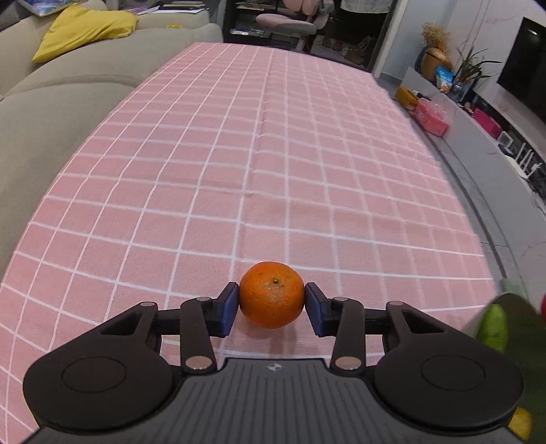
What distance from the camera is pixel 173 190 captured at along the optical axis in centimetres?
24.2

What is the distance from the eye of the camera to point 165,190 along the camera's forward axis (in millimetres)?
240

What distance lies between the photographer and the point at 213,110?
0.354 m

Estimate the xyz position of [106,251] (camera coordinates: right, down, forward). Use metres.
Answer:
(-0.147, 0.021, 0.187)

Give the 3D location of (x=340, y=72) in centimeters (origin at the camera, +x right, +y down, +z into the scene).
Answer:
(20.0, -46.8, 65.0)

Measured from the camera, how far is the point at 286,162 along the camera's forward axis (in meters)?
0.302

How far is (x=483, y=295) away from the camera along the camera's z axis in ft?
0.769

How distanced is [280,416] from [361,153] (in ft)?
1.218

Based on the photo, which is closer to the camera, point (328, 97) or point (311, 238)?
point (311, 238)

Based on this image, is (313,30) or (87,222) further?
(313,30)

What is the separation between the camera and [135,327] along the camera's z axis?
0.081 m

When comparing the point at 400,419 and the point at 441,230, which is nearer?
the point at 400,419

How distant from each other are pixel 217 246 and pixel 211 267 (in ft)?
0.069

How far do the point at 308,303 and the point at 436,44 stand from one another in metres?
2.744

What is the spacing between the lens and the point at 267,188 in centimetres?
26.9

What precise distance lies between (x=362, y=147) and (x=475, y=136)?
1.615m

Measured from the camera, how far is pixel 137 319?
8.3 centimetres
